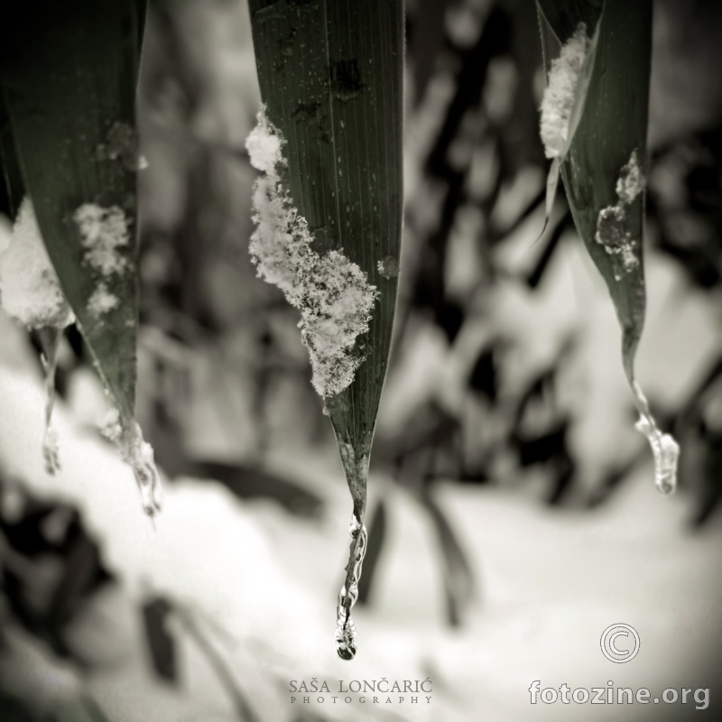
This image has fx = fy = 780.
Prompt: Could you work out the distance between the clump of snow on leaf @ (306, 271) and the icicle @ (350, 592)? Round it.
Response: Around 6 cm.

